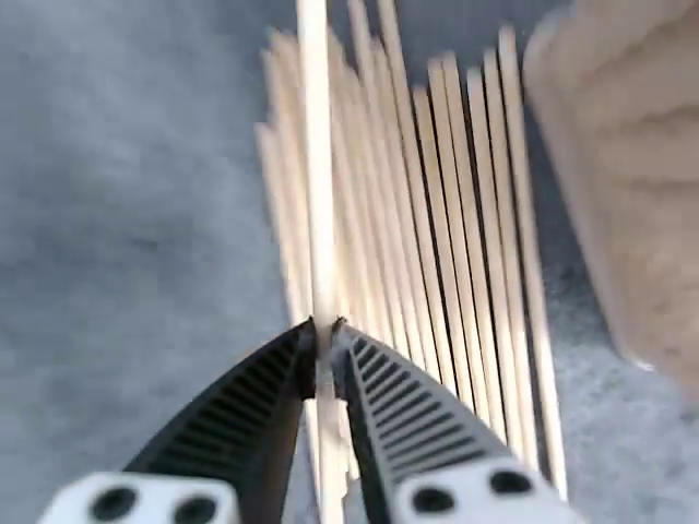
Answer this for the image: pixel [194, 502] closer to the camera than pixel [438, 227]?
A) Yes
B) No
A

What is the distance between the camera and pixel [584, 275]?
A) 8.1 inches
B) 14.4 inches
A

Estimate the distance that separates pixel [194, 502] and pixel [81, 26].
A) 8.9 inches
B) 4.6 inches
A

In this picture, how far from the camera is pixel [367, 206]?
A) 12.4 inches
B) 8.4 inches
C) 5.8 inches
B

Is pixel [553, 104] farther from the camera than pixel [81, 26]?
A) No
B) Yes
A

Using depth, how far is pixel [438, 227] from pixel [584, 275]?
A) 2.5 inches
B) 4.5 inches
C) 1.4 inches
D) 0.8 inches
A

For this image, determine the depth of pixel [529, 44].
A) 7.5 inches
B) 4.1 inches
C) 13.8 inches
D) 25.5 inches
A

